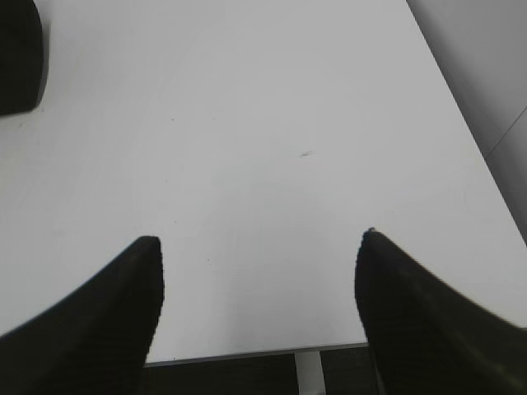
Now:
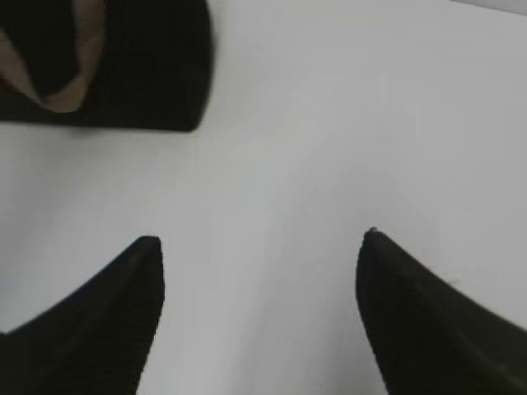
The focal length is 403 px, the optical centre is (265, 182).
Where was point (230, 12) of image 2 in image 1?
out of view
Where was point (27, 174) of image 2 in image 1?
out of view
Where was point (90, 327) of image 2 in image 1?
on the gripper
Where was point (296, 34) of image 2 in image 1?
out of view
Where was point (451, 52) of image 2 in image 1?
out of view
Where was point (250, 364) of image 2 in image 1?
hidden
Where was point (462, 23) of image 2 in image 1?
out of view
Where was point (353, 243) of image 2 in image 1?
[222, 122]
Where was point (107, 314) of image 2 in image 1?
on the gripper
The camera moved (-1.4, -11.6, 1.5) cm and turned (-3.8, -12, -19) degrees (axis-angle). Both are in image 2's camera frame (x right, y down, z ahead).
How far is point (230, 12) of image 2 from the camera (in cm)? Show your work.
In image 1: out of view, so can't triangulate
Estimated depth: about 47.3 cm
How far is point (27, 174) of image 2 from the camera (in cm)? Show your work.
In image 1: out of view, so can't triangulate
Estimated depth: about 40.2 cm
